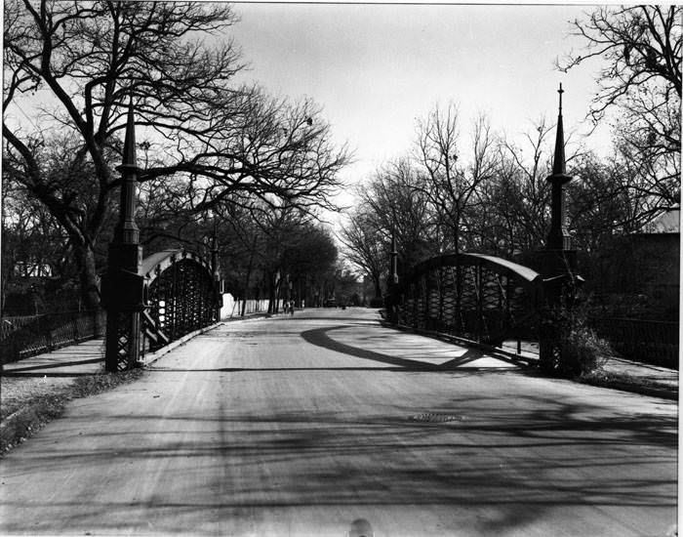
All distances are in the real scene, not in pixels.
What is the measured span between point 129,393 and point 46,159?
19735 mm

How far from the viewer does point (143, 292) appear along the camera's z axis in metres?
12.4

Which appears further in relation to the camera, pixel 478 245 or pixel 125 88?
pixel 478 245

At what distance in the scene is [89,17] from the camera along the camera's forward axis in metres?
18.8

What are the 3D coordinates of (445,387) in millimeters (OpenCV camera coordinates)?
(1796, 2049, 10586)

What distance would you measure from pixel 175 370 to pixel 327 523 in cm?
892

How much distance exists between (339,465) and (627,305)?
17.0 metres

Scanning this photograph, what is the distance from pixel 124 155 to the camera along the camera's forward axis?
12.6 meters

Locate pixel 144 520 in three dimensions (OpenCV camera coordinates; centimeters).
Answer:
(-138, 176, 429)

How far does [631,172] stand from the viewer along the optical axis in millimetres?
18984

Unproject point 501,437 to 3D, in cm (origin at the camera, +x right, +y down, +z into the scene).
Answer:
(172, 183, 662)

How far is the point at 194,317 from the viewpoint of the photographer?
2453 centimetres

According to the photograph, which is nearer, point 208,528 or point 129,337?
point 208,528

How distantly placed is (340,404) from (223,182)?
14.5m

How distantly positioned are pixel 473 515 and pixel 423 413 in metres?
3.70

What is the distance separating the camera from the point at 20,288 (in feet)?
99.9

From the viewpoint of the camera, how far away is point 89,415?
7863 millimetres

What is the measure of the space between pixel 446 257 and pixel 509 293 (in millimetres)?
4984

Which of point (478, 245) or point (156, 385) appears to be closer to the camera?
point (156, 385)

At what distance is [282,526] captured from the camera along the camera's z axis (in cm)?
417

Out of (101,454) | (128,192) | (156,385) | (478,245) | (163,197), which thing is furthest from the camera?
(478,245)

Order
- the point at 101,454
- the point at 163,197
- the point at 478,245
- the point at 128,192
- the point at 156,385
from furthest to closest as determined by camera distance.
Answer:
the point at 478,245
the point at 163,197
the point at 128,192
the point at 156,385
the point at 101,454

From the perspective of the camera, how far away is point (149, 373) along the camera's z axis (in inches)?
472
